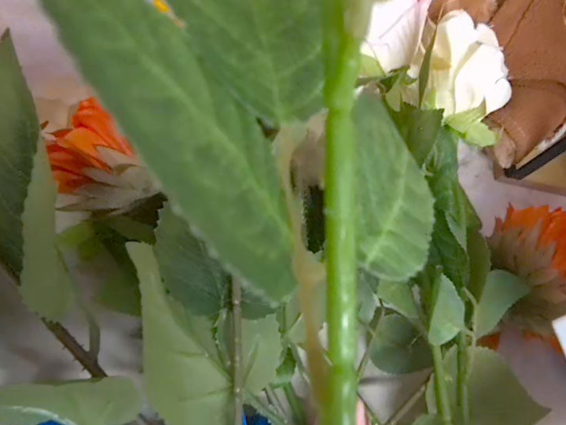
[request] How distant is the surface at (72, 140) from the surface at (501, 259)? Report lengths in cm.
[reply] 23.9
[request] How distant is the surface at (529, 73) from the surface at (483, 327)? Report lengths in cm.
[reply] 17.7
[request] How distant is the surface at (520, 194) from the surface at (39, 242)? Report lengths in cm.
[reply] 34.7
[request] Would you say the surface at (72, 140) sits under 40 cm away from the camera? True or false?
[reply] True
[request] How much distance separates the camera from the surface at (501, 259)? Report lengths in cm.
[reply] 31.0
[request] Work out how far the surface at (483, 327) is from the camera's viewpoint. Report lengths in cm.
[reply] 29.8
